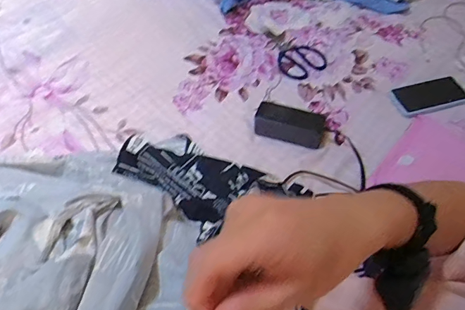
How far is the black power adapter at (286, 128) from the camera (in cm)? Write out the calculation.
Edge pixels: (254, 115), (325, 133)
Real span ≈ 14.2 cm
Span in pixels = √((325 - 254)² + (133 - 115)²) = 73 px
Focal length ≈ 400 px
Depth = focal length × real span / span in pixels = 400 × 14.2 / 73 = 77.8 cm
